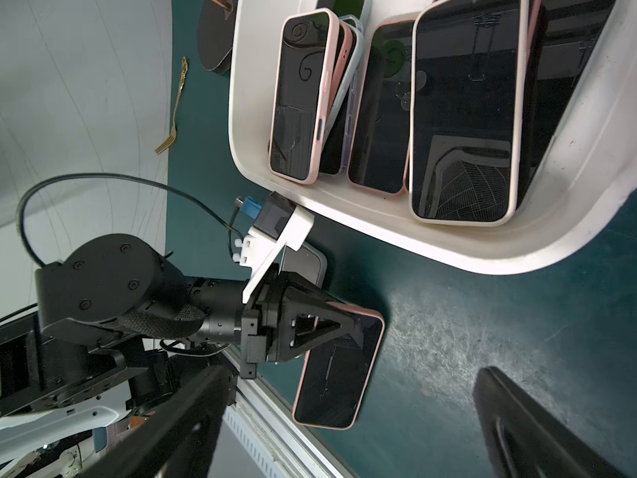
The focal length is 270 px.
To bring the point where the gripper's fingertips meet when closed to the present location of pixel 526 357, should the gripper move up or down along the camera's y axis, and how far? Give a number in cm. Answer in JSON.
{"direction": "down", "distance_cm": 4.0}

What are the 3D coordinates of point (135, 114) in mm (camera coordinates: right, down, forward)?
(-403, -259, 632)

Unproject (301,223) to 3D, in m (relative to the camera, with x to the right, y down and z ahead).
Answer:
(-0.013, -0.012, 0.228)

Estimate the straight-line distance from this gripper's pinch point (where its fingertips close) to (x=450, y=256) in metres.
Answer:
0.105

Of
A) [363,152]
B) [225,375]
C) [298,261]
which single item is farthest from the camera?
[298,261]

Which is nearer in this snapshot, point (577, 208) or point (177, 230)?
point (577, 208)

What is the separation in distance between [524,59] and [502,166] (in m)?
0.064

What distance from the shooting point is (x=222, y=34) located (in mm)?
440

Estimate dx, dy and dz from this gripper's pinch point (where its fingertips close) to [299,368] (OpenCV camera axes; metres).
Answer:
(-0.034, 0.122, 0.293)

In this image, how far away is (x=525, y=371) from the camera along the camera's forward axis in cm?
20.3

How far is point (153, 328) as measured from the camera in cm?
23.5

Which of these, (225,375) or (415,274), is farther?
(415,274)

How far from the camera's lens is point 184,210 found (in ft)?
2.086

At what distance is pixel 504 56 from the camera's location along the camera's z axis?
0.165m

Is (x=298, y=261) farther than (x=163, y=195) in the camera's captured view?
No

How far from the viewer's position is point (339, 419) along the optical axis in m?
0.320

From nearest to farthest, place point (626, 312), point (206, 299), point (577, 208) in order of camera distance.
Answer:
point (577, 208), point (626, 312), point (206, 299)

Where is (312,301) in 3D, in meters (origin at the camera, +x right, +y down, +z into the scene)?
(-0.004, 0.054, 0.253)

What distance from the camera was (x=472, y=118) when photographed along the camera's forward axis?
180 mm

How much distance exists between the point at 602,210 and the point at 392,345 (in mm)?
210

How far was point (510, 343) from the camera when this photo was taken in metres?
0.209

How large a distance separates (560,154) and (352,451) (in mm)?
357

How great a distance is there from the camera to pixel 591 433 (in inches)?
6.98

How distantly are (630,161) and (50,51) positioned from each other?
32.29 inches

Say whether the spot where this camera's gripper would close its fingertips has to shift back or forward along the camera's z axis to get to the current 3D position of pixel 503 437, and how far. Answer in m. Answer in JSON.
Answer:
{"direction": "back", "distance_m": 0.024}

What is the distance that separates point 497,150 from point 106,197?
758 mm

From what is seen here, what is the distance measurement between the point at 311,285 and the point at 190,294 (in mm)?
113
